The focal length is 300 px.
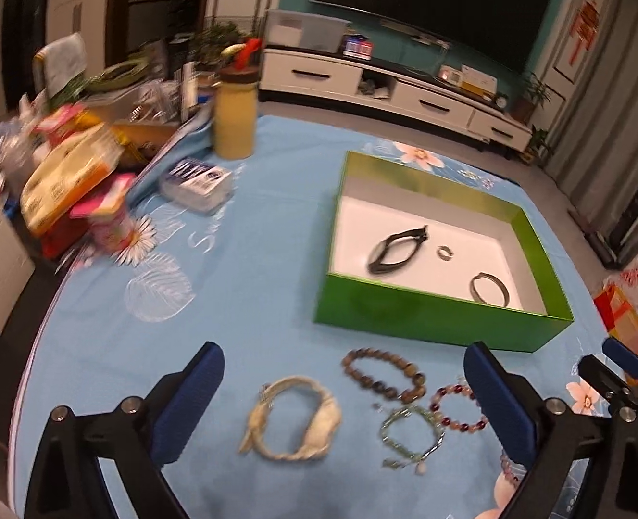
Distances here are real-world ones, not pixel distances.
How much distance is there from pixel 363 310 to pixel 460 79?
7.307ft

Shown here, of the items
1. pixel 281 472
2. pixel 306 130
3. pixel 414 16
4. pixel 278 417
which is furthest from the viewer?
pixel 414 16

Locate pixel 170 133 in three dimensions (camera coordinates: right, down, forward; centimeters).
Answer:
(-21.7, -17.9, 36.1)

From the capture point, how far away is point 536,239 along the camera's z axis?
315 millimetres

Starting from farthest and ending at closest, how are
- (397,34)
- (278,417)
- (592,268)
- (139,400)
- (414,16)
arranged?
(397,34), (414,16), (592,268), (278,417), (139,400)

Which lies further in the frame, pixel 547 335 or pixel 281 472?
pixel 547 335

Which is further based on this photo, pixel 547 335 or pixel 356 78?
pixel 356 78

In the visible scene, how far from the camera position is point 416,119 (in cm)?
178.8

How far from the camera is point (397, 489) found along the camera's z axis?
17.4 centimetres

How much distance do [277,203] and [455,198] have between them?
0.791ft

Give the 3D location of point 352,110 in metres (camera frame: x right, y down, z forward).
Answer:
(0.206, -0.990, 1.785)

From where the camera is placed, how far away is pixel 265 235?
0.330 m

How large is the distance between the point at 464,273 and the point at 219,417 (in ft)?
1.049

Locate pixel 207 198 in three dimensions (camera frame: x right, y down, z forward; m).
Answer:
(-0.129, -0.070, 0.319)

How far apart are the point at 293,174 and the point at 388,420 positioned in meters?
0.344

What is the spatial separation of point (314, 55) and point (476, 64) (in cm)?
125.0

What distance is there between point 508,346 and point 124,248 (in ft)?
1.445

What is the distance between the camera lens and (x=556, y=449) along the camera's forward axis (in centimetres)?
4.1

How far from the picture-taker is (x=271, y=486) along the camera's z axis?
0.547ft

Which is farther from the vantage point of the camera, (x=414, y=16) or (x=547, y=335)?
(x=414, y=16)

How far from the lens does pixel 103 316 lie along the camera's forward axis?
0.224m

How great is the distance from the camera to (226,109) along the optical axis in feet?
1.203

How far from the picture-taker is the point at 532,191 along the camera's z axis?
1721mm
